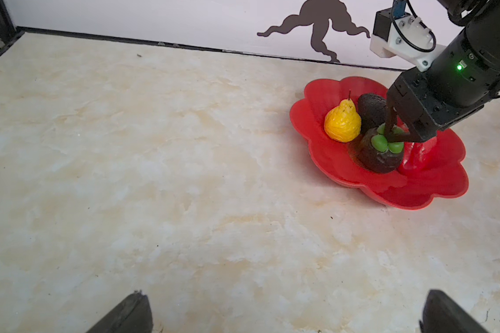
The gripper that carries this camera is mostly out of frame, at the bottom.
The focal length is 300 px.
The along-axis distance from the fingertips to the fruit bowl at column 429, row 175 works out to 11.4 inches.
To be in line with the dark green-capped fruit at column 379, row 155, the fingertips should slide 5.1 inches right.
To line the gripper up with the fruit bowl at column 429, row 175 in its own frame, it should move 8.1 inches right and 5.3 inches down.
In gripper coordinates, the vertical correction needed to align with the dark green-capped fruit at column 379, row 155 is 4.0 inches down.
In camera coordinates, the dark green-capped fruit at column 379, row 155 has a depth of 15.4 inches.
